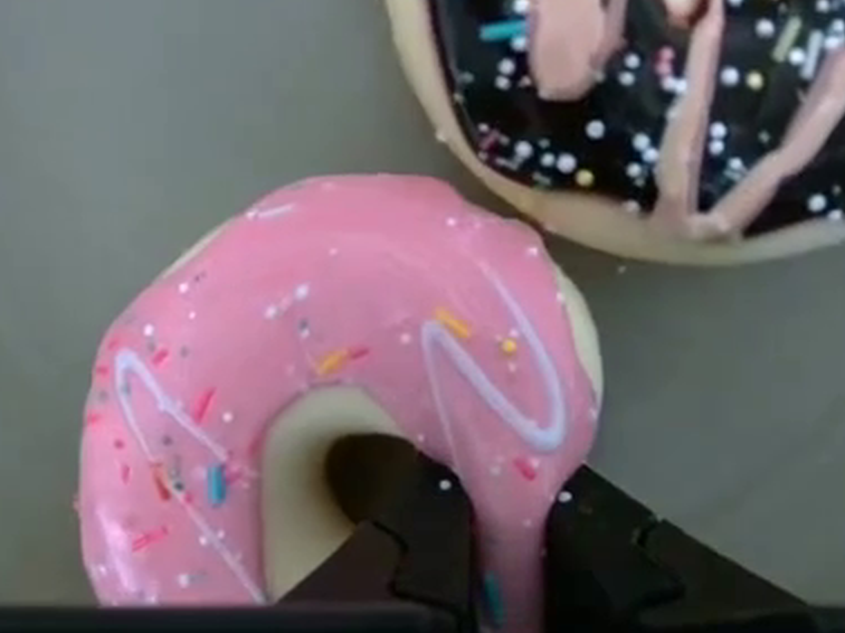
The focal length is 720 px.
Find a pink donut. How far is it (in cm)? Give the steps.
Pixel: (372, 309)
Edges: (96, 383), (565, 476)
Size in the image = sqrt((565 - 96)^2 + (476 - 383)^2) = 478 px
Actual size: about 6.1 cm
Distance = focal length * actual size / size in the image = 720 * 6.1 / 478 = 9.2 cm
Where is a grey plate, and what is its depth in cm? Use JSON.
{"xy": [7, 97], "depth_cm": 11.0}
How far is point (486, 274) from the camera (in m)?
0.084
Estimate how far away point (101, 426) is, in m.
0.095
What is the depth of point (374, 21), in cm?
10.4
